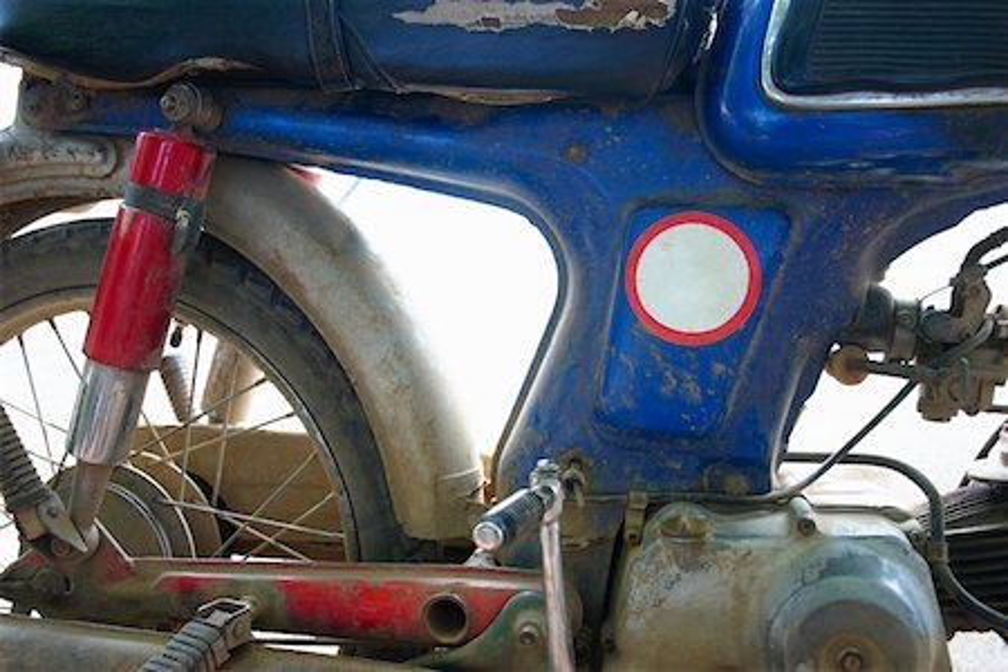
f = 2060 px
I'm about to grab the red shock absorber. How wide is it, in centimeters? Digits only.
5
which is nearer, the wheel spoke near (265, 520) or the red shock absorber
red shock absorber
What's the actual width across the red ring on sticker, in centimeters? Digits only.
10
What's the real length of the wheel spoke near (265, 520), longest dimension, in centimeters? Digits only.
16
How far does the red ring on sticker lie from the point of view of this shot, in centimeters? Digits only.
149
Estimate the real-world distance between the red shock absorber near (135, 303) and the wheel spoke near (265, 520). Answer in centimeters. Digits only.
36
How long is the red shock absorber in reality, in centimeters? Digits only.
29
